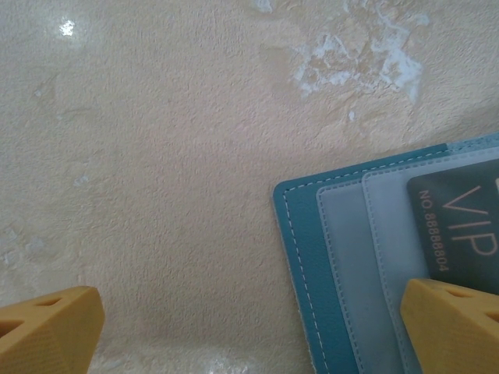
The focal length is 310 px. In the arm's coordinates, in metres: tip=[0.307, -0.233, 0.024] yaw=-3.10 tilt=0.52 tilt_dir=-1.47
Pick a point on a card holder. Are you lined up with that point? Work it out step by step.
Card holder: pixel (343, 257)
Spot straight below the gripper: (249, 288)
Error right in the image ≈ 0.030 m
Error up in the image ≈ 0.012 m
Image right, in the arm's axes = (cos(yaw), sin(yaw)) = (cos(-3.10), sin(-3.10)) = (-0.999, -0.042)
Image up, in the arm's axes = (-sin(yaw), cos(yaw)) = (0.042, -0.999)
Move = error right × image right + error up × image up = 0.030 × (-0.999, -0.042) + 0.012 × (0.042, -0.999) = (-0.029, -0.013) m
Goal = tip + move = (0.307, -0.233) + (-0.029, -0.013) = (0.278, -0.246) m
Length of the move = √((-0.029)² + (-0.013)²) = 0.032 m
Lined up (within 0.02 m)? 0.032 ≥ 0.02, so no
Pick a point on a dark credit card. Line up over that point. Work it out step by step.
Dark credit card: pixel (460, 225)
Spot straight below the gripper: (249, 288)
Error right in the image ≈ 0.060 m
Error up in the image ≈ 0.023 m
Image right, in the arm's axes = (cos(yaw), sin(yaw)) = (cos(-3.10), sin(-3.10)) = (-0.999, -0.042)
Image up, in the arm's axes = (-sin(yaw), cos(yaw)) = (0.042, -0.999)
Move = error right × image right + error up × image up = 0.060 × (-0.999, -0.042) + 0.023 × (0.042, -0.999) = (-0.059, -0.025) m
Goal = tip + move = (0.307, -0.233) + (-0.059, -0.025) = (0.248, -0.258) m
Length of the move = √((-0.059)² + (-0.025)²) = 0.064 m
Lined up before the move (within 0.02 m)? 0.064 ≥ 0.02, so no
